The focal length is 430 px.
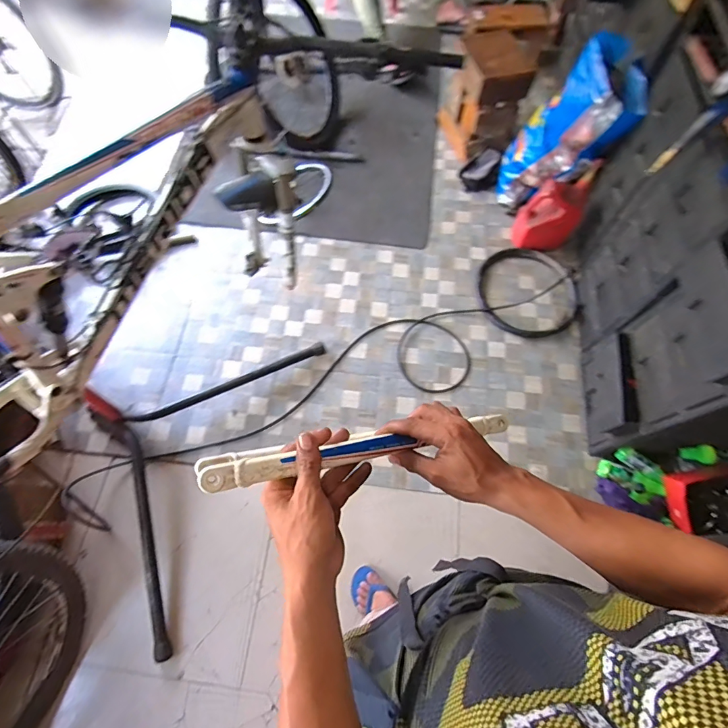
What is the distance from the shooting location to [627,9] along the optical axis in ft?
5.52

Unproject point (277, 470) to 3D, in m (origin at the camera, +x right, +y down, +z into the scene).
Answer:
(-0.082, 0.102, 0.408)

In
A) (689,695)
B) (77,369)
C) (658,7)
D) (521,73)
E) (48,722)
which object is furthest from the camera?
(521,73)

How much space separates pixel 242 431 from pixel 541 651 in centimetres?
129.6

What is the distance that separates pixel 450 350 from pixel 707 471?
33.40 inches

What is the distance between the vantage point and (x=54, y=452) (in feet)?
4.56

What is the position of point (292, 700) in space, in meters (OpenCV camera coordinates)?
(-0.057, 0.269, 0.341)

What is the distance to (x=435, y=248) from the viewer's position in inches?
72.45

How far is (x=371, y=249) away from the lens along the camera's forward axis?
72.28 inches

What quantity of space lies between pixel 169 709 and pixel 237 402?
87.9 cm

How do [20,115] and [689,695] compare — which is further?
[20,115]

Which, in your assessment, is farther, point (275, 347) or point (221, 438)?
point (275, 347)

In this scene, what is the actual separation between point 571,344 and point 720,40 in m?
0.93

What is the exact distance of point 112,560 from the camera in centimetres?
131.6

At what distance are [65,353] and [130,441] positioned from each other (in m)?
0.72

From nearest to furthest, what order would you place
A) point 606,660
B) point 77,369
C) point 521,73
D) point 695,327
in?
point 606,660, point 77,369, point 695,327, point 521,73

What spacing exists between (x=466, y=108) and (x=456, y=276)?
2.615 ft

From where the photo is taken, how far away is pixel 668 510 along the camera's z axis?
1.23 m

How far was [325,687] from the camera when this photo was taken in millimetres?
351

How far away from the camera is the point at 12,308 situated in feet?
1.95

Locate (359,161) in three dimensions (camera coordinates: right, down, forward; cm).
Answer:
(-2.1, -95.0, 200.6)

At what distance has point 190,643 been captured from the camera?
1208mm

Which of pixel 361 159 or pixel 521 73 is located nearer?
pixel 521 73
